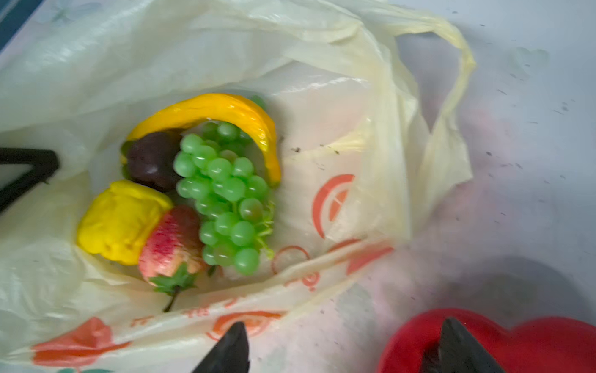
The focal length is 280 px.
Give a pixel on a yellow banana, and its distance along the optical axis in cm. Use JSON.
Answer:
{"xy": [231, 108], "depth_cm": 28.0}

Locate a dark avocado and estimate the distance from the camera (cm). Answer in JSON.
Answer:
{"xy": [152, 161], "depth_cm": 28.9}

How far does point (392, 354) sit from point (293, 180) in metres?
0.163

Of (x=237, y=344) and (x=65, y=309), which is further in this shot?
(x=65, y=309)

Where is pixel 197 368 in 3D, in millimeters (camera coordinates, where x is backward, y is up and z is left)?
(-80, -43, 25)

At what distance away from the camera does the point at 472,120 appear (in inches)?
10.06

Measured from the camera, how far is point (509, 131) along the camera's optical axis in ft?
0.796

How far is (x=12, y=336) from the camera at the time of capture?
24.7 cm

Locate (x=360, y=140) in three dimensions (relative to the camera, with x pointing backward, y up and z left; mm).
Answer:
(-281, 43, -64)

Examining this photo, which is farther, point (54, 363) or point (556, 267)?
point (54, 363)

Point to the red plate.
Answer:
(564, 355)

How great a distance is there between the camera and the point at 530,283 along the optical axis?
0.205 m

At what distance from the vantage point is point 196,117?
293 mm

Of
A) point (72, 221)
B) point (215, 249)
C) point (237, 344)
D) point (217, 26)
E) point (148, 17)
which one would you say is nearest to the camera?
point (237, 344)

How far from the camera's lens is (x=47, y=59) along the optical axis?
207 millimetres

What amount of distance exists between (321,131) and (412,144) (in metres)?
0.116

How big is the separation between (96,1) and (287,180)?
0.463 meters

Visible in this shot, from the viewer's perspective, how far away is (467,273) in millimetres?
220

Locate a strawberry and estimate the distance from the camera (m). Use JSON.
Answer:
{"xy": [171, 239], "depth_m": 0.252}

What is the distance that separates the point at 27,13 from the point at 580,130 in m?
0.821

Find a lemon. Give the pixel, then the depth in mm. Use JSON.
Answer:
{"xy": [121, 220], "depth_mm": 266}

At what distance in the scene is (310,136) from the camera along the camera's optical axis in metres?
0.298
